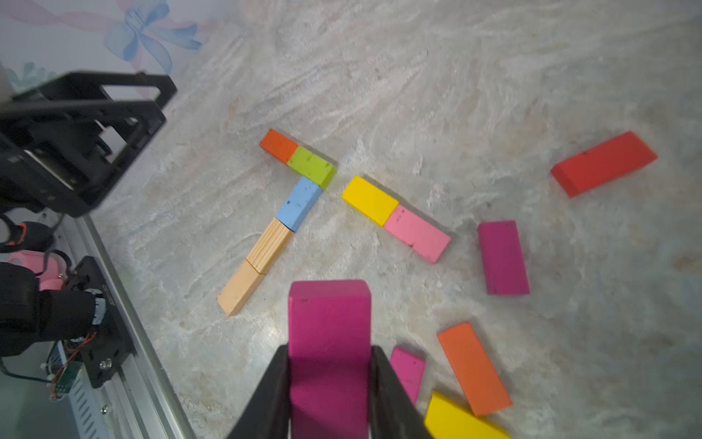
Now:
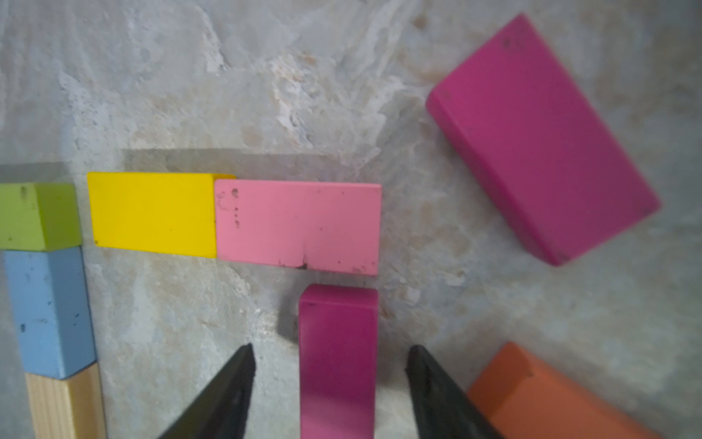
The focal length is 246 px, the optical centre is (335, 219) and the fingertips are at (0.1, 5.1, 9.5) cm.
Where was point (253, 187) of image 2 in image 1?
[410, 214]
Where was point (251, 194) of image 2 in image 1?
[407, 215]
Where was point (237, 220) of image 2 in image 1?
[398, 219]
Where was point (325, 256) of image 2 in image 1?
[420, 247]
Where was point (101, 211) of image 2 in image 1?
[351, 187]
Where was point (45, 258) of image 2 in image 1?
[317, 187]
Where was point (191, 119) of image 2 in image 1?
[396, 181]
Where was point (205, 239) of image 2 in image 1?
[382, 218]
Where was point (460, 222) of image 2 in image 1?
[469, 270]
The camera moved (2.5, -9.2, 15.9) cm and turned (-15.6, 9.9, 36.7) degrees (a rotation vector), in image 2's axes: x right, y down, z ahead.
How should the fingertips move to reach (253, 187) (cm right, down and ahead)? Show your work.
In image 1: (410, 214)
Lens distortion: small
Without the rotation = (410, 214) rotated by (15.6, -9.9, -36.7) degrees = (332, 118)
Parallax in x = 332 - 253 = 79 px
Pixels from centre = 332 - 335 = -3 px
Depth = (focal length * move right - pixels from centre * move ahead) / parallax = (246 * 2.5 - (-3) * 15.9) / 79 = (615 - (-47.7)) / 79 = 662.7 / 79 = 8.4 cm
Right of the camera = (x - centre x) * depth / focal length = (253 - 335) * 8.4 / 246 = -2.8 cm
Down from the camera = (y - centre y) * depth / focal length = (187 - 219) * 8.4 / 246 = -1.1 cm
From the fingertips = (right, down, depth) - fingertips = (-2.8, -1.1, 8.4) - (0.1, 5.1, 9.5) = (-2.9, -6.2, -1.1) cm
Is that point where the fingertips would close? no
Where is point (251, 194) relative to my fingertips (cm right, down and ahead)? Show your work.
In image 1: (407, 215)
Lens distortion: small
Without the rotation = (407, 215) rotated by (15.6, -9.9, -36.7) degrees = (330, 120)
Parallax in x = 330 - 251 = 79 px
Pixels from centre = 330 - 335 = -5 px
Depth = (focal length * move right - pixels from centre * move ahead) / parallax = (246 * 2.5 - (-5) * 15.9) / 79 = (615 - (-79.5)) / 79 = 694.5 / 79 = 8.8 cm
Right of the camera = (x - centre x) * depth / focal length = (251 - 335) * 8.8 / 246 = -3.0 cm
Down from the camera = (y - centre y) * depth / focal length = (194 - 219) * 8.8 / 246 = -0.9 cm
From the fingertips = (right, down, depth) - fingertips = (-3.0, -0.9, 8.8) - (0.1, 5.1, 9.5) = (-3.1, -6.0, -0.7) cm
Is that point where the fingertips would close? no
